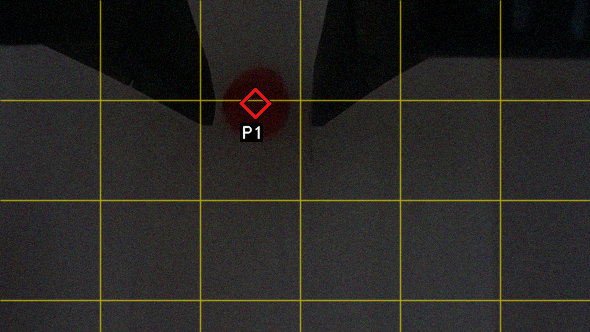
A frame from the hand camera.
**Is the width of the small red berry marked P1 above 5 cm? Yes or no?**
no

